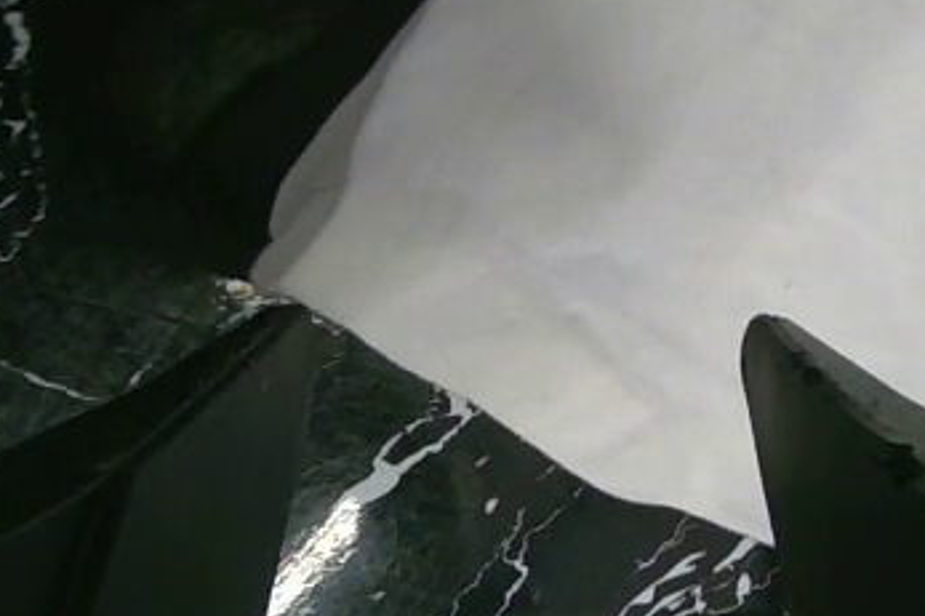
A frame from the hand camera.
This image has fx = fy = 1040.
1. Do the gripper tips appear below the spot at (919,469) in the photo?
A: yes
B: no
B
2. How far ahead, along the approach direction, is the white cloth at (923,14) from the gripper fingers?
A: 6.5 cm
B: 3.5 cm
A
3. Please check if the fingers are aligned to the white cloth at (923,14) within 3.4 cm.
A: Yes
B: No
B
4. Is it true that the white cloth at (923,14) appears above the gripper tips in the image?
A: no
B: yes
B
